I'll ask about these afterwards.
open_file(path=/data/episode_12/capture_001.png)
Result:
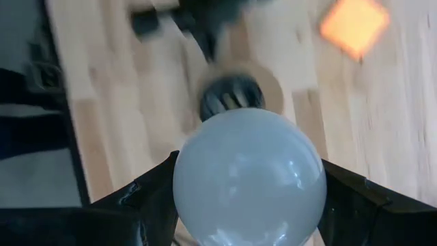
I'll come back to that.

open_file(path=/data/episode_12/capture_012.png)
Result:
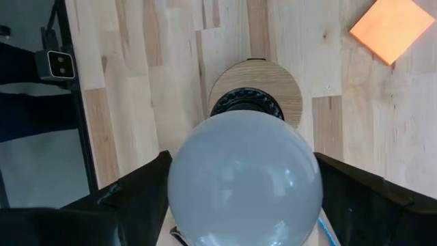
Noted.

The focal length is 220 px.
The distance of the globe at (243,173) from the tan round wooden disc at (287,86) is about 0.26 metres.
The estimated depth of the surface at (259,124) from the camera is 0.09 metres.
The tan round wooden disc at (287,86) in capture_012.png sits 0.32 metres from the camera.
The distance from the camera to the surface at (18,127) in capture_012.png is 0.76 metres.
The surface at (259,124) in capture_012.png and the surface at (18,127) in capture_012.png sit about 0.98 metres from each other.
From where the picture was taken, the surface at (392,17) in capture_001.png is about 0.34 metres away.
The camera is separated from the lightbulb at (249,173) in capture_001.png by 0.07 metres.
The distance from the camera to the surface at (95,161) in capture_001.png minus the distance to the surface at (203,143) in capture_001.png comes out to 0.34 metres.
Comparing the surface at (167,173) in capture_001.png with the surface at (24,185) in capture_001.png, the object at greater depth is the surface at (24,185) in capture_001.png.
